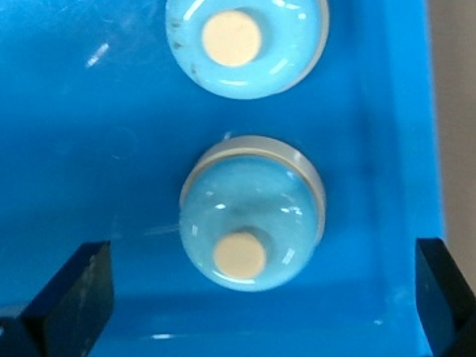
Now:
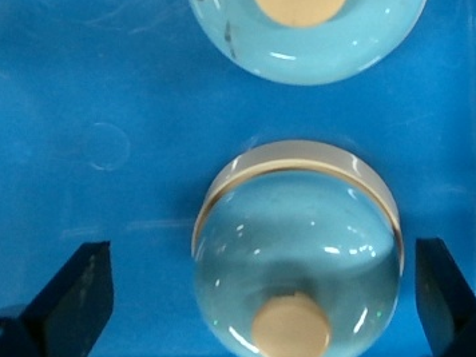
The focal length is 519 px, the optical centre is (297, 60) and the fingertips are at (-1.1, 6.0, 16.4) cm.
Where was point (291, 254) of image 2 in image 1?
[241, 208]
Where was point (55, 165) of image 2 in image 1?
[86, 158]
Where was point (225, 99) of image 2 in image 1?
[200, 109]
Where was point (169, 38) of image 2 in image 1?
[161, 68]
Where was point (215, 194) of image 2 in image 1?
[194, 172]
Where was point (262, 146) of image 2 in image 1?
[224, 140]
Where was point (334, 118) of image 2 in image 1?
[273, 119]
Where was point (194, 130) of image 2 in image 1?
[181, 130]
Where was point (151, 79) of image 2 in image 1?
[151, 96]
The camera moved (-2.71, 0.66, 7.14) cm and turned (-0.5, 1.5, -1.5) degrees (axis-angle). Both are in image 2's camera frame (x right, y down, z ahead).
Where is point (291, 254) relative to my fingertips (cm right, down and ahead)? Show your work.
Match in image 1: (241, 208)
Lens distortion: small
Corrected for the turn = (241, 208) rotated by (0.5, -1.5, 1.5) degrees = (224, 202)
Parallax in x = 224 - 291 = -67 px
Pixels from centre = 224 - 297 = -73 px
Depth = (focal length * move right - pixels from centre * move ahead) / parallax = (519 * (-2.71) - (-73) * 7.14) / (-67) = (-1406.49 - (-521.22)) / (-67) = -885.27 / (-67) = 13.2 cm
Right of the camera = (x - centre x) * depth / focal length = (291 - 297) * 13.2 / 519 = -0.2 cm
Down from the camera = (y - centre y) * depth / focal length = (254 - 60) * 13.2 / 519 = 4.9 cm
From the fingertips = (right, down, depth) - fingertips = (-0.2, 4.9, 13.2) - (-1.1, 6.0, 16.4) = (0.9, -1.1, -3.2) cm
If I closed now, would that point be between the fingertips? maybe
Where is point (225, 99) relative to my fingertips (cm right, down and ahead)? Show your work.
Match in image 1: (200, 109)
Lens distortion: small
Corrected for the turn = (200, 109) rotated by (0.5, -1.5, 1.5) degrees = (185, 102)
Parallax in x = 185 - 225 = -40 px
Pixels from centre = 185 - 297 = -112 px
Depth = (focal length * move right - pixels from centre * move ahead) / parallax = (519 * (-2.71) - (-112) * 7.14) / (-40) = (-1406.49 - (-799.68)) / (-40) = -606.81 / (-40) = 15.2 cm
Right of the camera = (x - centre x) * depth / focal length = (225 - 297) * 15.2 / 519 = -2.1 cm
Down from the camera = (y - centre y) * depth / focal length = (99 - 60) * 15.2 / 519 = 1.1 cm
From the fingertips = (right, down, depth) - fingertips = (-2.1, 1.1, 15.2) - (-1.1, 6.0, 16.4) = (-1.0, -4.9, -1.2) cm
If I closed now, would that point be between the fingertips? no
